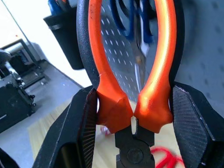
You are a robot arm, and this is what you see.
Along the camera's viewing axis, the point at (223, 127) is 0.06 metres out.
The estimated depth of the handles @ (105, 69) from the camera is 0.09 metres.
The point at (166, 7) lies at a distance from the handles @ (105, 69) of about 0.04 metres.
